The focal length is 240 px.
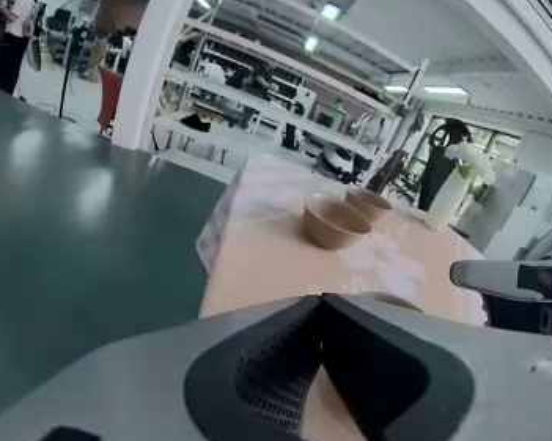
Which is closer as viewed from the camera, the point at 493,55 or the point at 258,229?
the point at 258,229

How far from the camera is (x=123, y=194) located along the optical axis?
4.648 ft

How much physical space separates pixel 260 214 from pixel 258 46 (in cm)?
172.2

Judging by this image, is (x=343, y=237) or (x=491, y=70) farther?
(x=491, y=70)

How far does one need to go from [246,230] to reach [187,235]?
3.845ft

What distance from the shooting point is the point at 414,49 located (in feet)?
9.409

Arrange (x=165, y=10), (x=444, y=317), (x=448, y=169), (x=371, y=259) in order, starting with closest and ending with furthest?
(x=444, y=317) → (x=371, y=259) → (x=448, y=169) → (x=165, y=10)

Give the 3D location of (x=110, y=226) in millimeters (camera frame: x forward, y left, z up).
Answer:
(1173, 862, -55)

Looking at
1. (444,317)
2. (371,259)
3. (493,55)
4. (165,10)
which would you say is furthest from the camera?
(493,55)

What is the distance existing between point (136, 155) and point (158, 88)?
1.879ft

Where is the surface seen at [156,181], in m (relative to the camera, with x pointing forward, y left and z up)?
(1.698, 0.885, 0.257)

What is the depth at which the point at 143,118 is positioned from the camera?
1.799 metres

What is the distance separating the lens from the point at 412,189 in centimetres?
505.0

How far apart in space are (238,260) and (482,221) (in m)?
4.472

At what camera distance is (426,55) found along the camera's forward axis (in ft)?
9.345

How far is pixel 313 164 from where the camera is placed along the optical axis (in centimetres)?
220.8

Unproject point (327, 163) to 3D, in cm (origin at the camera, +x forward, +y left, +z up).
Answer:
(205.2, -46.0, 51.2)

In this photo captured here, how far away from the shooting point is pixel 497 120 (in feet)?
10.271

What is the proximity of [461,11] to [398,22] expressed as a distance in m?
1.504

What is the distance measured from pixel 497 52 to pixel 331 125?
2373 millimetres

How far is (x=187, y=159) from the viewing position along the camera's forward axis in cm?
252.5

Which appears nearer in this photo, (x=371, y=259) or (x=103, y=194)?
(x=371, y=259)

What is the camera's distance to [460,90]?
274.0cm
